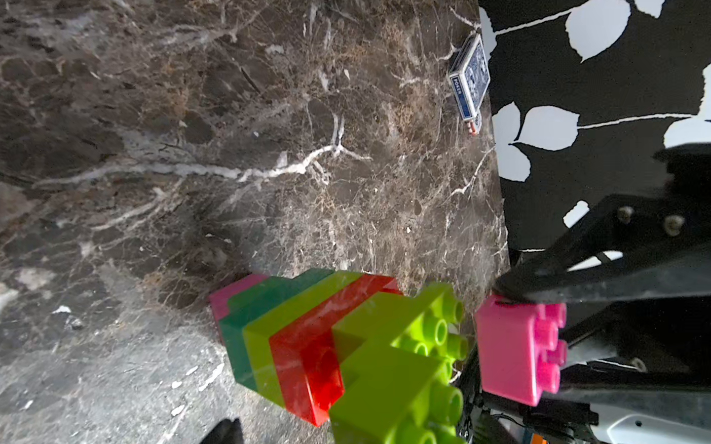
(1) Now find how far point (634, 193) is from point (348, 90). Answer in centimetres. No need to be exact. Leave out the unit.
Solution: 21
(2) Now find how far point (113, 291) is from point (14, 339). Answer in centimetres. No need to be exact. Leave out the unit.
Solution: 4
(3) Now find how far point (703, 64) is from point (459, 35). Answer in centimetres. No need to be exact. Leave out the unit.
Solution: 35
